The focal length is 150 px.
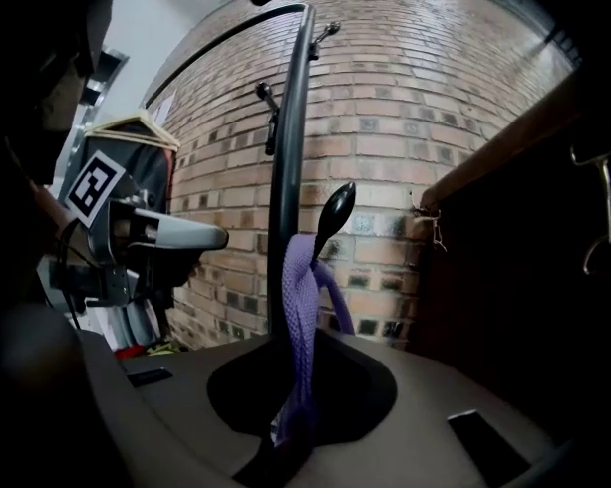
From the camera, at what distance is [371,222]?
0.310 metres

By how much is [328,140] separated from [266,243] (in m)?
0.301

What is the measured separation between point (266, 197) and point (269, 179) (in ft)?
0.159

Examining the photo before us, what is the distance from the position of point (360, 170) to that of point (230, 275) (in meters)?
0.453

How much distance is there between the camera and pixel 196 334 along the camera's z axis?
0.515 m

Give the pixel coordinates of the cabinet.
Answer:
(517, 323)

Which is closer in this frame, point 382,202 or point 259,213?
point 382,202

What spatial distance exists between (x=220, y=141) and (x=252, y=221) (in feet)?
1.072

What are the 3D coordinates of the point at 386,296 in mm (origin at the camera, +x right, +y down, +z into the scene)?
(183, 119, 307)

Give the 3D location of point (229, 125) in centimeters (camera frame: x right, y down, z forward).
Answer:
(-26.0, -40.6, 41.0)

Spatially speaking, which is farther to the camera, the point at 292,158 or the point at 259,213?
the point at 259,213

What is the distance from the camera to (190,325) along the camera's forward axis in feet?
1.713

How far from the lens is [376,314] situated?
314 millimetres

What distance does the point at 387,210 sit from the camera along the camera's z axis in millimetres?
299

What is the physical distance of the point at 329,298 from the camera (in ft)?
1.141

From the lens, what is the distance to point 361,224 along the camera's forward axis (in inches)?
12.45

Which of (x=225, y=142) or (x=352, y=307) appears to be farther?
(x=225, y=142)

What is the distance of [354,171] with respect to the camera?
0.314 metres

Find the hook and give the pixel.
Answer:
[332,217]

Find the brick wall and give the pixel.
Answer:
[438, 113]
